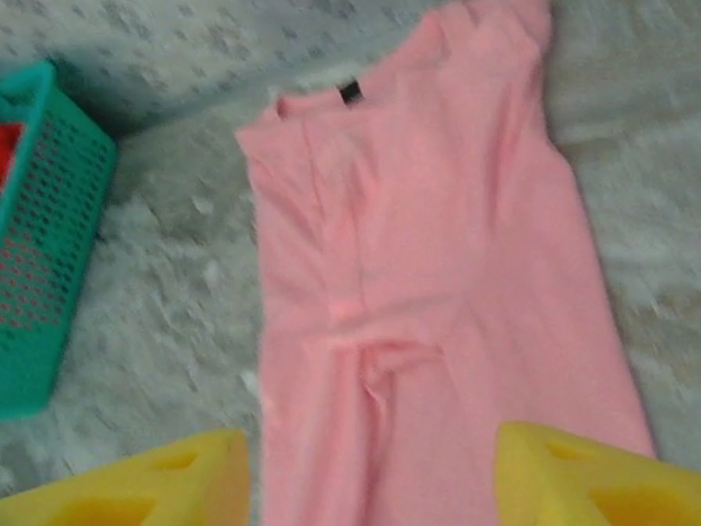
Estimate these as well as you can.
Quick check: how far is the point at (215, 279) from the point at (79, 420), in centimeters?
They're about 18.1 cm apart.
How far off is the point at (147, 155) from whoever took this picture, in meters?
Estimated at 0.611 m.
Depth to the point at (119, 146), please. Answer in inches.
The depth is 25.6 in.
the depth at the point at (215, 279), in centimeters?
Close to 48.6 cm.
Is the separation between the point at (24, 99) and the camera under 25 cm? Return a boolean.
false
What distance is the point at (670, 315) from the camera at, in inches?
11.1 in.
